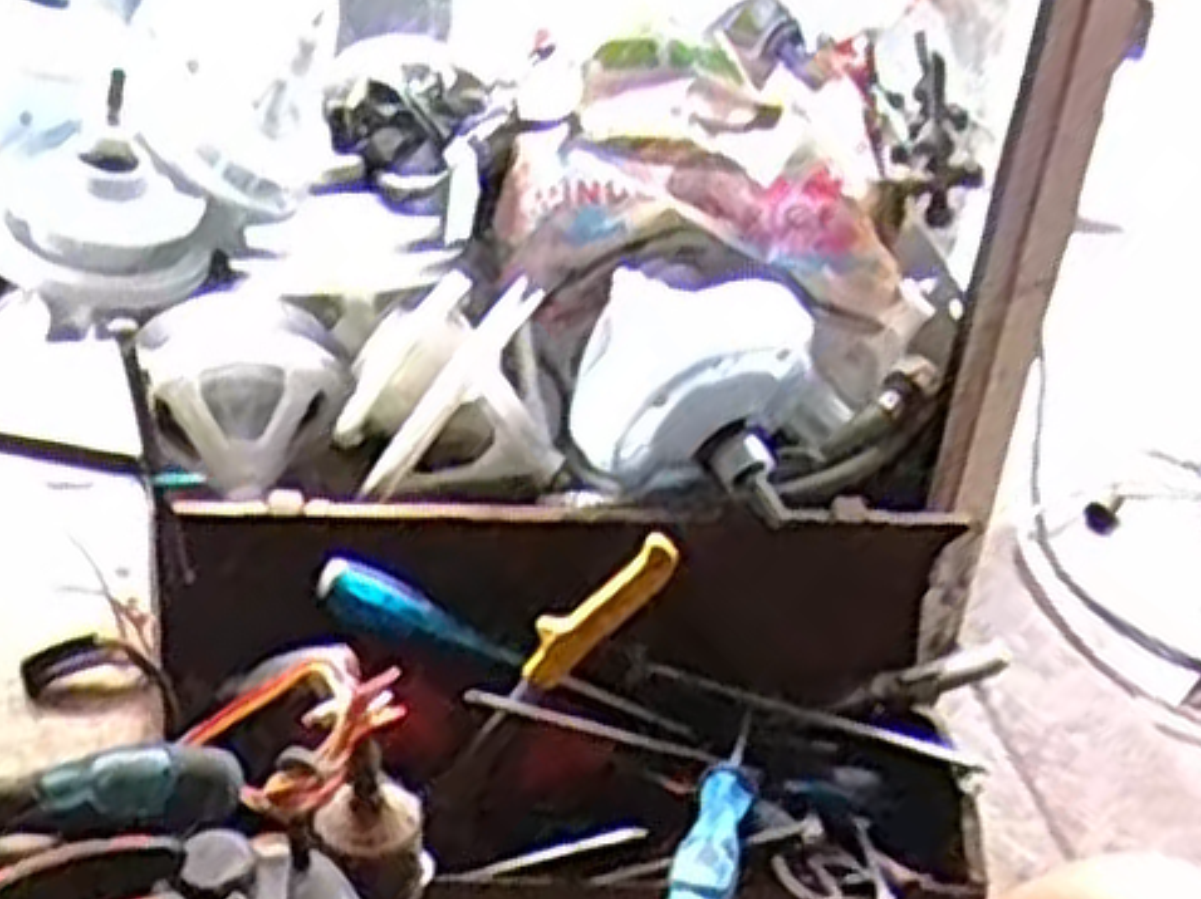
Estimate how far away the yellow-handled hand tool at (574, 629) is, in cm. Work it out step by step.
Edges: (470, 744), (678, 548)
Real span parallel to the image plane: about 15.4 cm
Span in pixels = sqrt((678 - 470)^2 + (744 - 548)^2) = 286 px
Focal length: about 1680 px
Distance from the camera = focal length * real span / span in pixels = 1680 * 15.4 / 286 = 90.5 cm
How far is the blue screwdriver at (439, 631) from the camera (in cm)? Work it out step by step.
Edges: (316, 582), (692, 733)
Real span parallel to the image plane: about 22.8 cm
Span in pixels = sqrt((692 - 316)^2 + (733 - 582)^2) = 405 px
Distance from the camera = focal length * real span / span in pixels = 1680 * 22.8 / 405 = 94.6 cm
